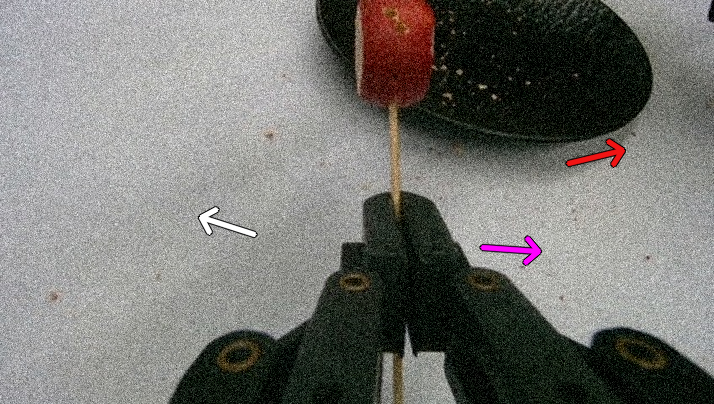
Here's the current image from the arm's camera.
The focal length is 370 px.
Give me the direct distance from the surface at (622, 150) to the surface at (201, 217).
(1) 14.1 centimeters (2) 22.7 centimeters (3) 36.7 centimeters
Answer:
2
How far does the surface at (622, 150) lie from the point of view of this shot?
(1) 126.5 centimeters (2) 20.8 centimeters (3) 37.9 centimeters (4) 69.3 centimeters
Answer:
2
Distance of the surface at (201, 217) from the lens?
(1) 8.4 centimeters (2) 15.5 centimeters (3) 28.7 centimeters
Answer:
2
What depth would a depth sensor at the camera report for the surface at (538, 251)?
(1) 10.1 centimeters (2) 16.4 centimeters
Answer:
2
